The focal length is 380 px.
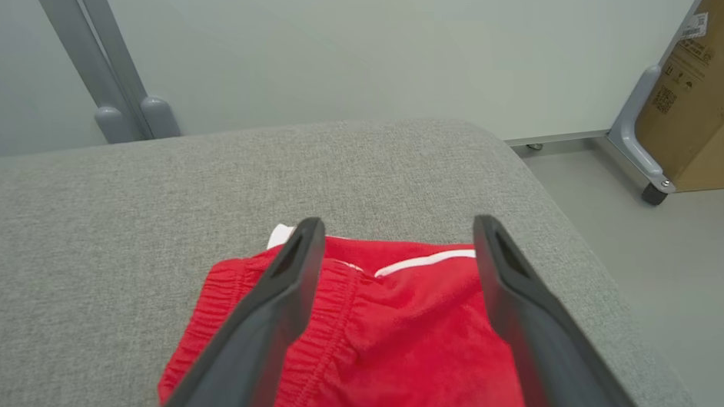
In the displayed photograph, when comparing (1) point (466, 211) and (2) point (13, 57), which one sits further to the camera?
(2) point (13, 57)

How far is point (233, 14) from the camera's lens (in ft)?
1.646

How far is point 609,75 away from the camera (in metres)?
0.693

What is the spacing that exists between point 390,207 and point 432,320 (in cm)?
11.3

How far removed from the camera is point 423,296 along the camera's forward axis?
0.176 meters

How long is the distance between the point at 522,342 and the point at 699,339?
28.46 inches

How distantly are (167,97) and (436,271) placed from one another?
529mm

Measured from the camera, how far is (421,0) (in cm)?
53.3

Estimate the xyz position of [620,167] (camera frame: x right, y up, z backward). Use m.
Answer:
(0.592, 0.083, -0.824)

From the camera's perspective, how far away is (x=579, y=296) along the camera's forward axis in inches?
9.33

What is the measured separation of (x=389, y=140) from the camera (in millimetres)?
336

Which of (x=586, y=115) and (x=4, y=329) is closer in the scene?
(x=4, y=329)

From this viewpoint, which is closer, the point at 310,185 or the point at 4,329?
the point at 4,329

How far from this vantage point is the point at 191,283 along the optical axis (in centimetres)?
22.5

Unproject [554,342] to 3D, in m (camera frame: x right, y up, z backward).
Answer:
(0.035, -0.026, -0.068)

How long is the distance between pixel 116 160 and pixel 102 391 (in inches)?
7.19

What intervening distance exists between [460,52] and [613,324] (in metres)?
0.498

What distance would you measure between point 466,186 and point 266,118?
0.423 meters

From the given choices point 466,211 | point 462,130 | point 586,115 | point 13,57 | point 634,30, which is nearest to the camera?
point 466,211

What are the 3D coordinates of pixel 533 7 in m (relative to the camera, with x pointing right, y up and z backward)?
(0.268, 0.308, -0.568)

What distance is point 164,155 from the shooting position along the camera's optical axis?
30.8 cm

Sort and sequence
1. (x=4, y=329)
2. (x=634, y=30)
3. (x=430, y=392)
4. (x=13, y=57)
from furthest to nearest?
(x=634, y=30) → (x=13, y=57) → (x=4, y=329) → (x=430, y=392)

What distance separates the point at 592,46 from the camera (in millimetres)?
639
